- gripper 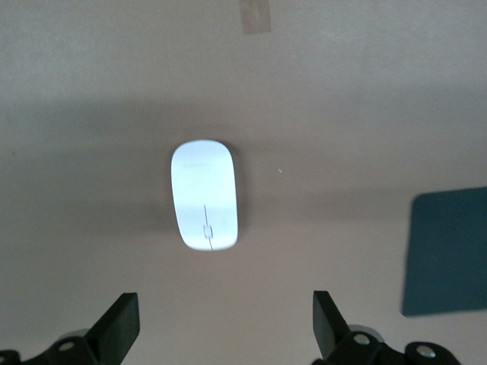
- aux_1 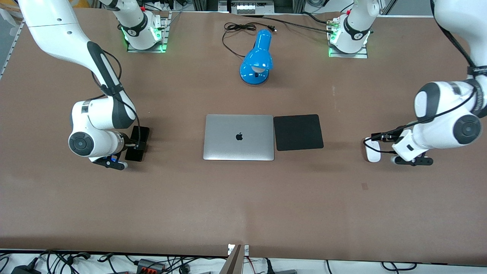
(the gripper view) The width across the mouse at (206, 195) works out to 6 cm.
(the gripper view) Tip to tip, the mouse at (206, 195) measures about 11 cm.
